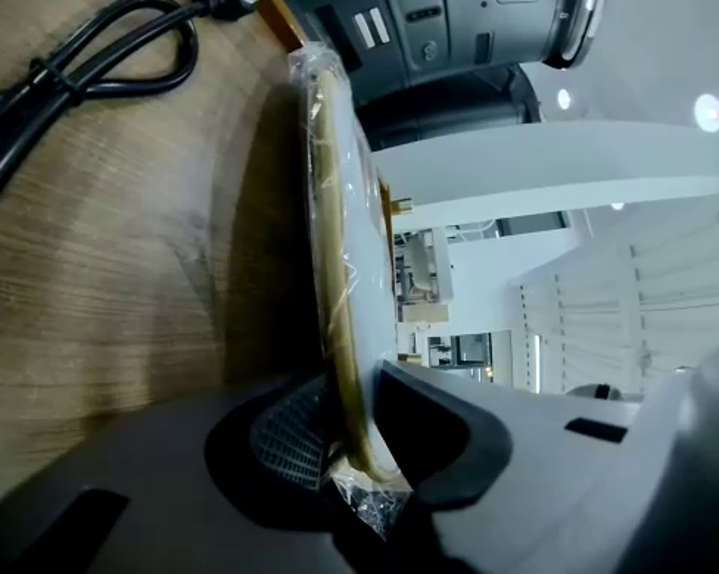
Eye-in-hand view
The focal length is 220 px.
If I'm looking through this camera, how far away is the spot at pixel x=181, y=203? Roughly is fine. Roughly 6 centimetres
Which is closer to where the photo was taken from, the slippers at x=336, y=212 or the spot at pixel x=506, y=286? The slippers at x=336, y=212
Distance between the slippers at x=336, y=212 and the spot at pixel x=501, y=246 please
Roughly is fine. Roughly 515 centimetres
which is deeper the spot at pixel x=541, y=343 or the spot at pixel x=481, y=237 The spot at pixel x=481, y=237
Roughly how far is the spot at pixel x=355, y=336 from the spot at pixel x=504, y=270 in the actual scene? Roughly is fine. Roughly 507 centimetres
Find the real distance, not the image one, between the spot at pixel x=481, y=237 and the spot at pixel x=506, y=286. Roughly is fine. Roughly 122 centimetres
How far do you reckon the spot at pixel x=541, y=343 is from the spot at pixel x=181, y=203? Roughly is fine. Roughly 478 centimetres
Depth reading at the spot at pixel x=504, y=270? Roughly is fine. Roughly 416 centimetres
